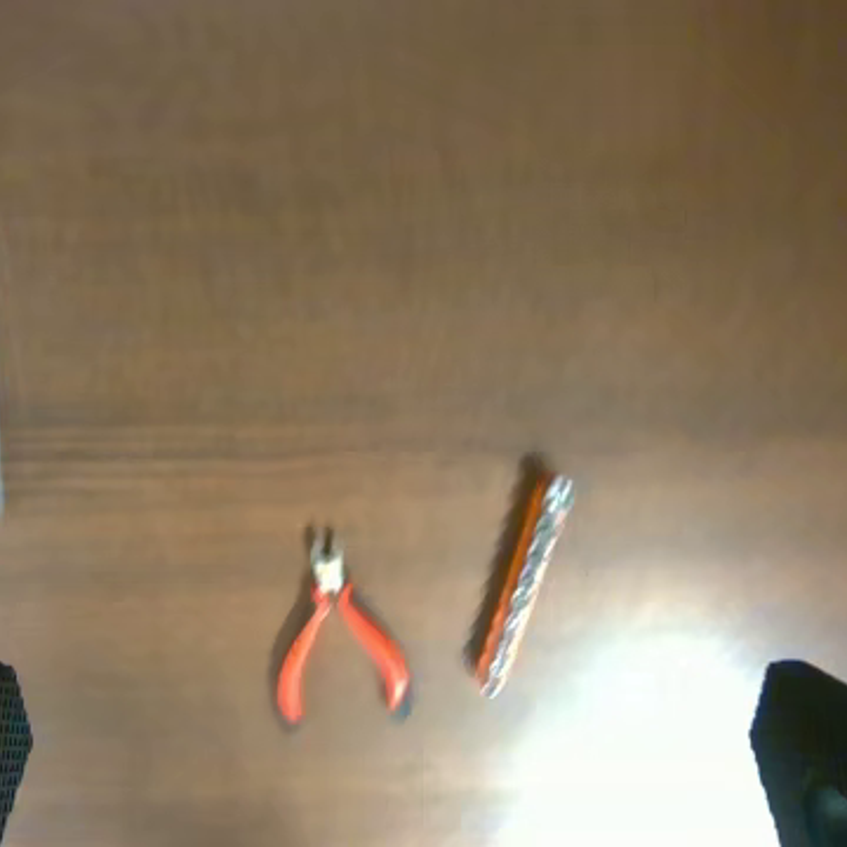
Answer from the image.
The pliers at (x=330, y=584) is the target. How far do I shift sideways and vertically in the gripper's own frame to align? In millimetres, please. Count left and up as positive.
(28, -182)

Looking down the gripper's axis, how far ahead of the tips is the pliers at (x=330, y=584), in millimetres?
269

